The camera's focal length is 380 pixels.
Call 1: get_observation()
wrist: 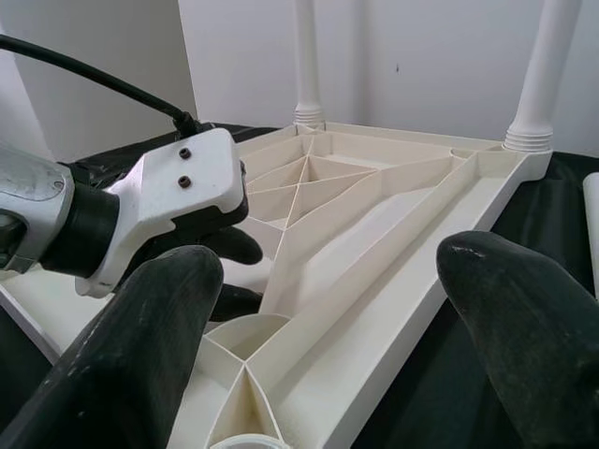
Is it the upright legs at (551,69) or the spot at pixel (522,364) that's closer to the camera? the spot at pixel (522,364)
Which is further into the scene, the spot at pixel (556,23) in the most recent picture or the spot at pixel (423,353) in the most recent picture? the spot at pixel (556,23) in the most recent picture
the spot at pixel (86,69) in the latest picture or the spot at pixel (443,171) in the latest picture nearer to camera the spot at pixel (86,69) in the latest picture
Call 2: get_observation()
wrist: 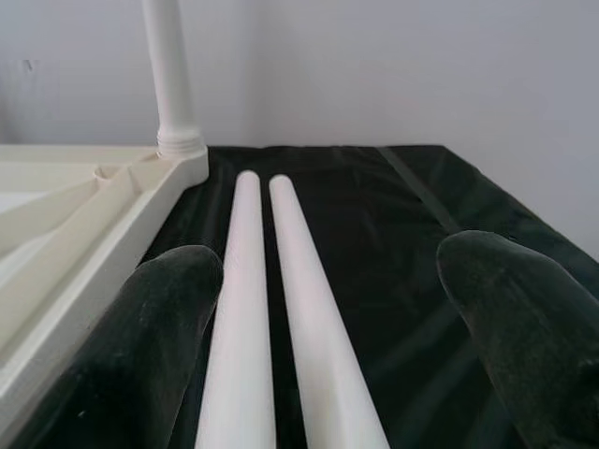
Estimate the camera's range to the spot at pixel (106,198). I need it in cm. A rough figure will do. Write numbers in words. thirty-one centimetres
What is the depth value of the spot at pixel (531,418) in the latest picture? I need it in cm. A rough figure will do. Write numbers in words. seven centimetres
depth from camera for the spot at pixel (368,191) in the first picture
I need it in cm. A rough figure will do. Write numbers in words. thirty-six centimetres
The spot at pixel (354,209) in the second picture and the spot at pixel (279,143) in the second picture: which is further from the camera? the spot at pixel (279,143) in the second picture
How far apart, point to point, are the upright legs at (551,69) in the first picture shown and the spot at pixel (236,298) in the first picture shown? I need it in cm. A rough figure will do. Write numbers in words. thirty-eight centimetres
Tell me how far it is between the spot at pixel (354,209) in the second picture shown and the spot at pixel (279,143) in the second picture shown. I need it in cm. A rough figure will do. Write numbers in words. seventeen centimetres
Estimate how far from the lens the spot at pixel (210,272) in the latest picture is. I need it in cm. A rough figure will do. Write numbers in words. nine centimetres
